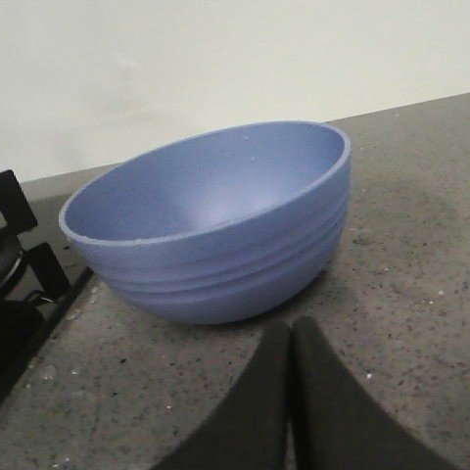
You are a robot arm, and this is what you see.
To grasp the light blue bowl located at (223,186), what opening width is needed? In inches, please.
Maybe 4.7 inches.
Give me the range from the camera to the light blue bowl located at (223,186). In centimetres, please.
It's about 32.2 centimetres away.
